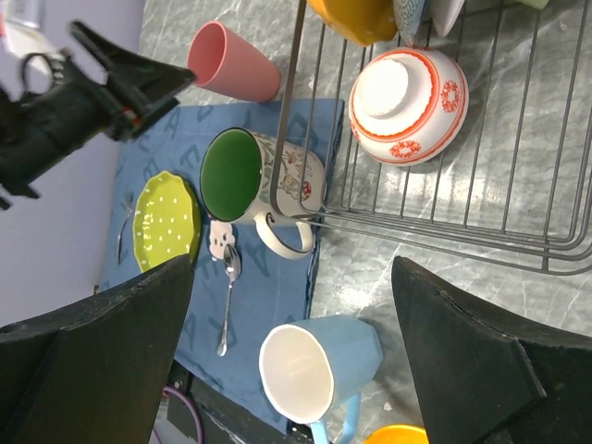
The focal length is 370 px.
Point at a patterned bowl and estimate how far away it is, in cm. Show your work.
Position in the image: (410, 94)
Opposite edges: (349, 107), (466, 107)
Span in pixels = 466 - 349 = 117 px
Real span: about 10.2 cm
Distance from the camera = focal length * real span / span in pixels = 370 * 10.2 / 117 = 32.3 cm
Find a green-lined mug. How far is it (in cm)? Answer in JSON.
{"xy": [237, 166], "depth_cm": 43.5}
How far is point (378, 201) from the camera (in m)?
0.40
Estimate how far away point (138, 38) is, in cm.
80.8
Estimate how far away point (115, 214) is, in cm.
78.8
